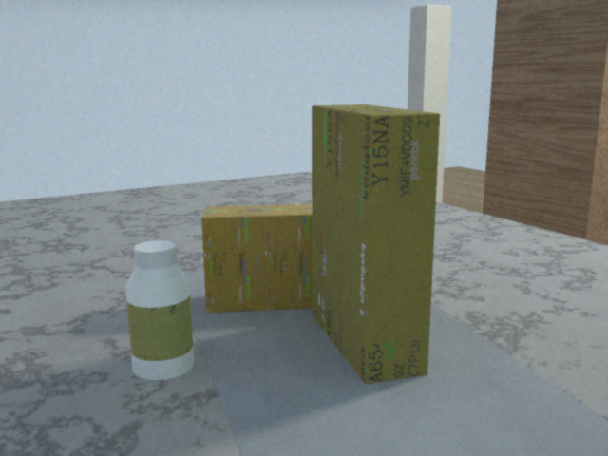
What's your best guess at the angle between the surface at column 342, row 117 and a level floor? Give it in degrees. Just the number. 89
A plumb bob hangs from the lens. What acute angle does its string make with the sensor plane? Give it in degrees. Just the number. 14
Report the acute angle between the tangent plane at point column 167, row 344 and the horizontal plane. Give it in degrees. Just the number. 90
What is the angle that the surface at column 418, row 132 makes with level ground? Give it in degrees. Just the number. 90
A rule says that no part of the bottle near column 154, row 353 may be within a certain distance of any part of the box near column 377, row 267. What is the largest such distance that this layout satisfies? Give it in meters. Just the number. 0.113
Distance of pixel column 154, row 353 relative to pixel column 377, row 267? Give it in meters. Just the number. 0.172
